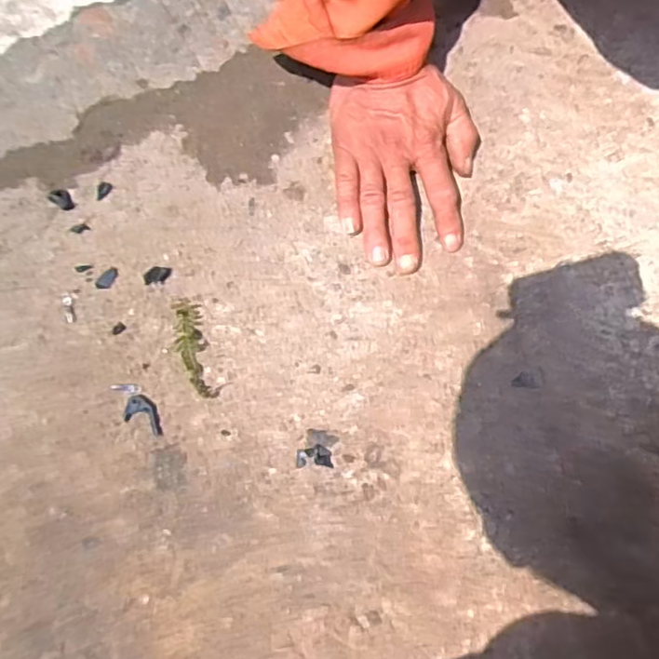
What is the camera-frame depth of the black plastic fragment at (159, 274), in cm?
48.0
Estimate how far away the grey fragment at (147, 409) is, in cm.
45.5
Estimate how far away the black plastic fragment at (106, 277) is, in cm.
47.7
